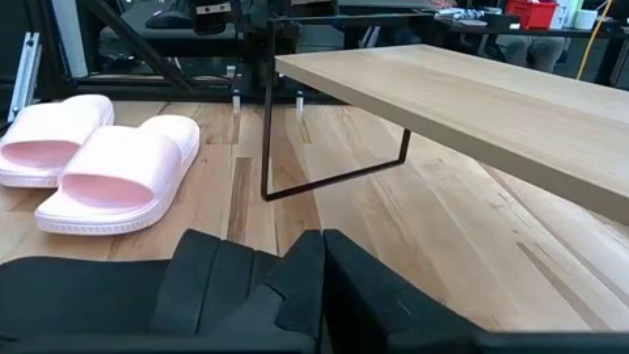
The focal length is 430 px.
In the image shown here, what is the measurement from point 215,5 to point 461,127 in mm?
395

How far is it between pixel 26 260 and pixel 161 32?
79.0 centimetres

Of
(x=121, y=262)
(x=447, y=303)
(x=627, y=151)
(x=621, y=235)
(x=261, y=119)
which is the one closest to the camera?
(x=627, y=151)

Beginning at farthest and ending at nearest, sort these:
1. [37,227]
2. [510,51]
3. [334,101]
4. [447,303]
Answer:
[510,51], [334,101], [37,227], [447,303]

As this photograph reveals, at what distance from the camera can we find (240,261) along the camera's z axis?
10.36 inches

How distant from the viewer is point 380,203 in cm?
45.3

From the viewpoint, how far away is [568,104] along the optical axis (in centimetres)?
29.2

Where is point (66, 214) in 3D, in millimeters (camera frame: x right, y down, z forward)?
(-215, 32, 352)

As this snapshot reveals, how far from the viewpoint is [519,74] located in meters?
0.369

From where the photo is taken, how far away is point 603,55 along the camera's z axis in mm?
3180

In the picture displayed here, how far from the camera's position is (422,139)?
24.69 inches

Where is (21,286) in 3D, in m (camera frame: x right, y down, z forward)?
(-0.190, 0.071, 0.261)

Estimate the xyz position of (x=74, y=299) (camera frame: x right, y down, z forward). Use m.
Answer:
(-0.154, 0.078, 0.261)

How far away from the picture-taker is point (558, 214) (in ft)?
1.505

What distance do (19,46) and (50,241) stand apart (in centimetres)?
48.6

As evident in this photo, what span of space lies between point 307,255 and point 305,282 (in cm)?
1.3

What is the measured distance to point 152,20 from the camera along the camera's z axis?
0.969 metres

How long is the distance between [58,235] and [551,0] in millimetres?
2799

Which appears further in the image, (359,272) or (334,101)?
(334,101)

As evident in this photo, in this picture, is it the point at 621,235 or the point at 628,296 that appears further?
the point at 621,235

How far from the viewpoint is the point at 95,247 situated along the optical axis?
1.147ft

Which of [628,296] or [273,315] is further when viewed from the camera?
[628,296]

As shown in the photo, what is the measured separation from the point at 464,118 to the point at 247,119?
448mm
